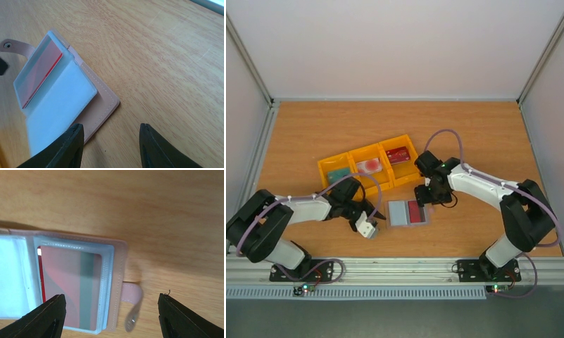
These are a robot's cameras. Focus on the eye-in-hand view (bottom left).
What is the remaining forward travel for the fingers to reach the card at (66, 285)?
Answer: Around 2.7 cm
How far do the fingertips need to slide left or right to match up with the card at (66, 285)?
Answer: Left by 4.1 cm
